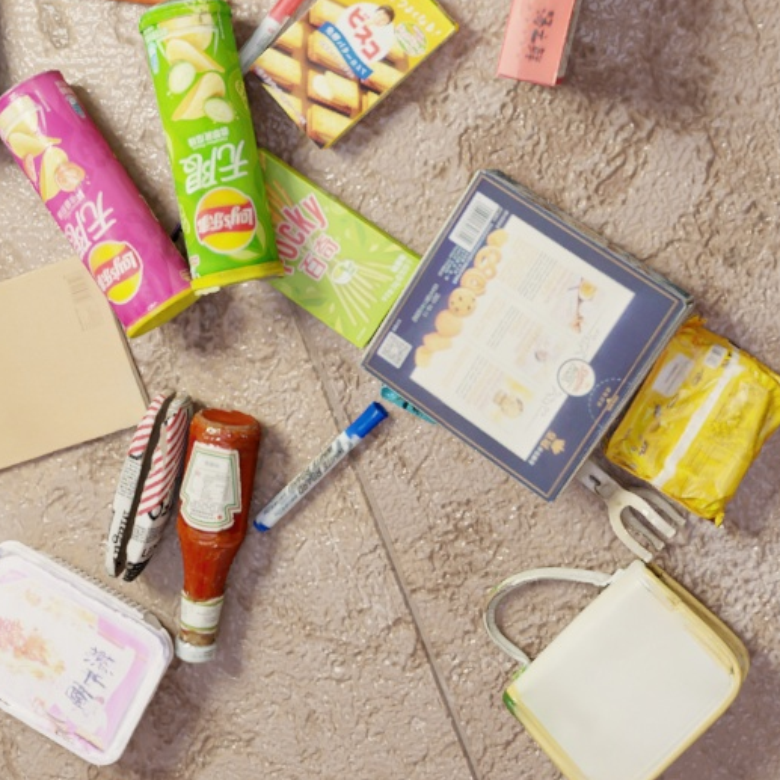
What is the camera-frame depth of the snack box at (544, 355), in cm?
102.9
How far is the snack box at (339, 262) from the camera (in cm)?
108.0
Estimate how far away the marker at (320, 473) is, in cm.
110.9
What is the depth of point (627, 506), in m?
1.037
